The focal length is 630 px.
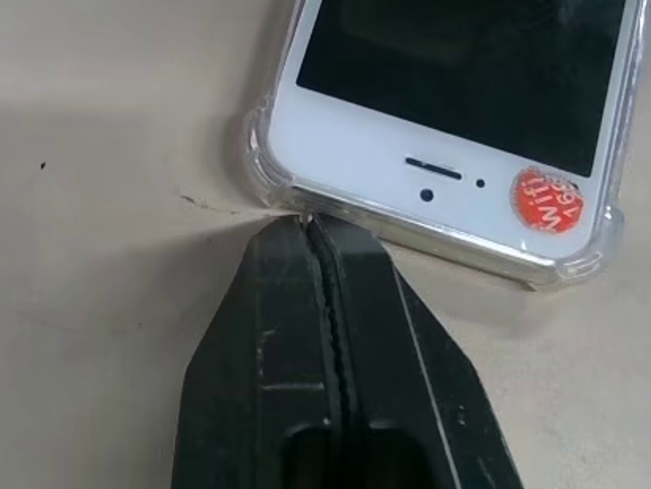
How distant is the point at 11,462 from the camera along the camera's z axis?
3.39 inches

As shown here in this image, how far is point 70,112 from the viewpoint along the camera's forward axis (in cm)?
10.0

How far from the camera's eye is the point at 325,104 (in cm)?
9.9

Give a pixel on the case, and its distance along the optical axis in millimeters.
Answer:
[264,145], 98 millimeters

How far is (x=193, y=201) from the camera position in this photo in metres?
0.10

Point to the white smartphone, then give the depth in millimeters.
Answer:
(470,21), 106 millimeters

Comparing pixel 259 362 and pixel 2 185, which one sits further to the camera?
pixel 2 185

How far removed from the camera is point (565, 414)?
10.5 centimetres

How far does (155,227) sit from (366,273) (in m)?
0.04

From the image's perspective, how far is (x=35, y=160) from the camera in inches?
3.82

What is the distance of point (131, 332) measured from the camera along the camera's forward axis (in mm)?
94

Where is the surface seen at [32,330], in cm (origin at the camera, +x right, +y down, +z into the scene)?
(-4.5, 1.3, 9.1)

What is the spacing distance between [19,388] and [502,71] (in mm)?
92

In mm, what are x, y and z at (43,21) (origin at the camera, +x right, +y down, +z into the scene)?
(-49, -39, 102)

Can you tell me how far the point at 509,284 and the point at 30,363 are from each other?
0.254 ft

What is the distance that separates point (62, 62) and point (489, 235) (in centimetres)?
7.7

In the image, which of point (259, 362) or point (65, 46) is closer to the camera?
point (259, 362)

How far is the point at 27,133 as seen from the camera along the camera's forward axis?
0.10m
